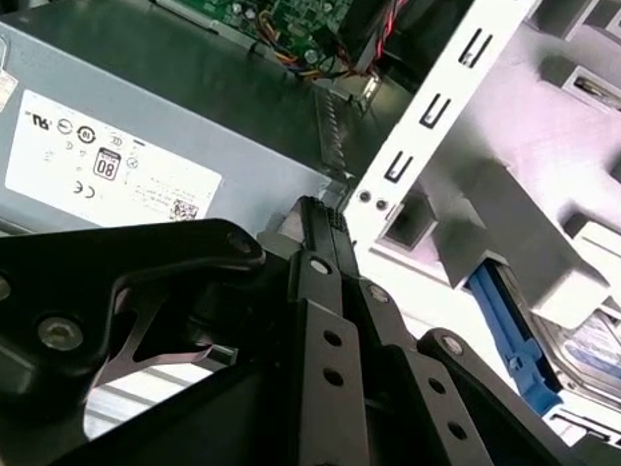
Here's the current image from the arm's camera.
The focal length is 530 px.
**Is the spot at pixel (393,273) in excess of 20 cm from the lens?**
Yes

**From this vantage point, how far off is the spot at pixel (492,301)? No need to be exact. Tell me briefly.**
Close to 34 cm.

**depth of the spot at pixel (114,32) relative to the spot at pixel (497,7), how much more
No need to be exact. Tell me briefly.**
Approximately 6 cm.

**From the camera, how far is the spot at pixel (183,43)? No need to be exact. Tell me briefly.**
27 cm from the camera.

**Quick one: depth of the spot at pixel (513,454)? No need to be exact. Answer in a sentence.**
The spot at pixel (513,454) sits about 10 cm away.

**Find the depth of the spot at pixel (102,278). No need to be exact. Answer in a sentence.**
Its depth is about 8 cm.

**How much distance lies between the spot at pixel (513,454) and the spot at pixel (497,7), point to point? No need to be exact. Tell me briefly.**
About 13 cm apart.

